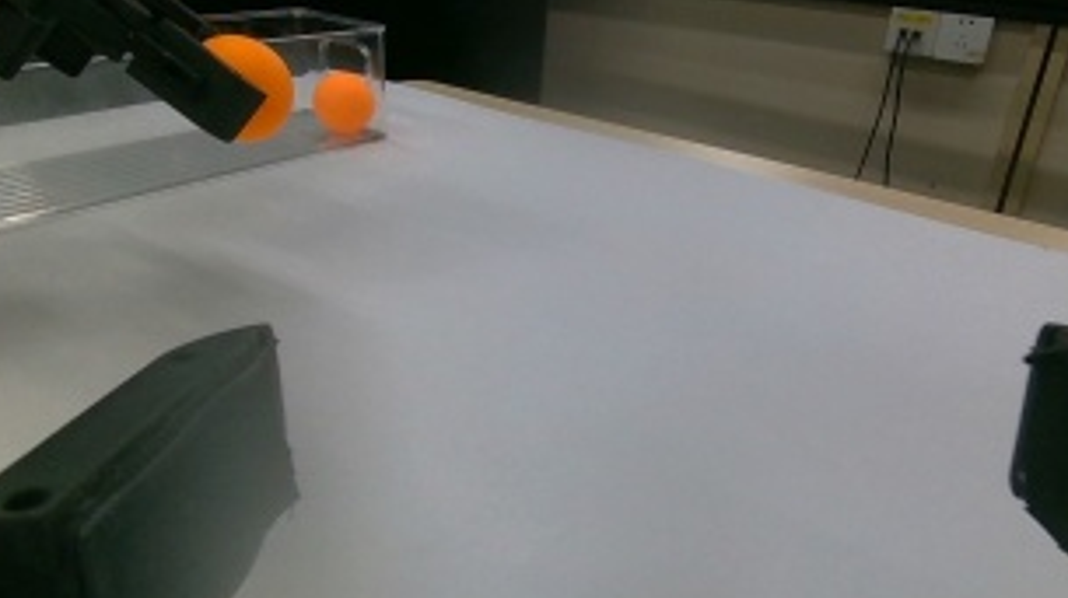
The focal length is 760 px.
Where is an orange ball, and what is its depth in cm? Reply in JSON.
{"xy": [341, 96], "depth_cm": 47.4}
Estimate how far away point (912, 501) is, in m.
0.217
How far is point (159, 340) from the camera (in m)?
0.281
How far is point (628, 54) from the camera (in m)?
1.778
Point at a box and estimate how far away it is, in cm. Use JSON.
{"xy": [15, 152], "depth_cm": 34.9}
